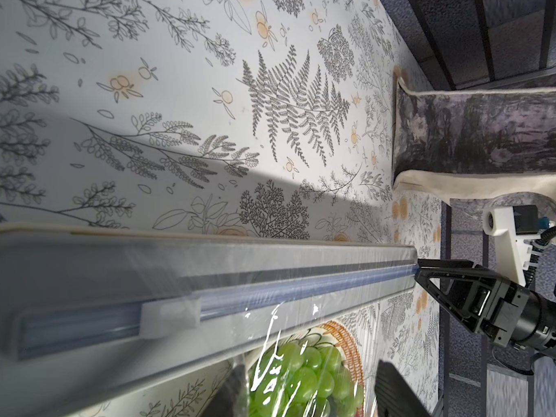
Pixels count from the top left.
the surface at (415, 118) depth ... 406mm
farthest of the surface at (298, 96) and the surface at (133, 366) ... the surface at (298, 96)
the surface at (171, 178) observed depth ... 168mm
sensor-to-surface at (471, 25) distance ... 464mm
